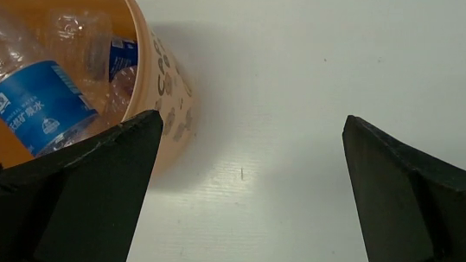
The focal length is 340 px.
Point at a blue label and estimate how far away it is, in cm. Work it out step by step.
Location: (38, 101)
Endpoints: (15, 73), (62, 132)
Apparent size = sqrt((62 - 15)**2 + (132 - 73)**2) = 75 px
Real size ~ 6.2 cm
Distance = focal length * real size / apparent size = 340 * 6.2 / 75 = 28.1 cm
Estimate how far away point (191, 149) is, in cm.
49.3
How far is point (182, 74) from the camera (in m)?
0.523
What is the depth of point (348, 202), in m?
0.463
